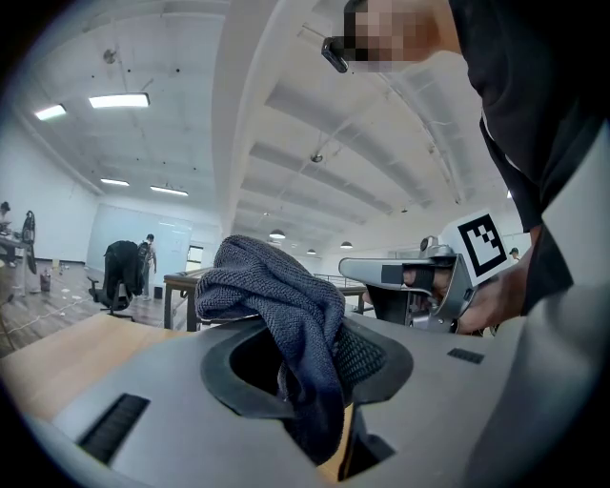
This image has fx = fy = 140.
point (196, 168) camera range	320 centimetres
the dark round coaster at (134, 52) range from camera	dark round coaster not found
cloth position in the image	(272, 296)
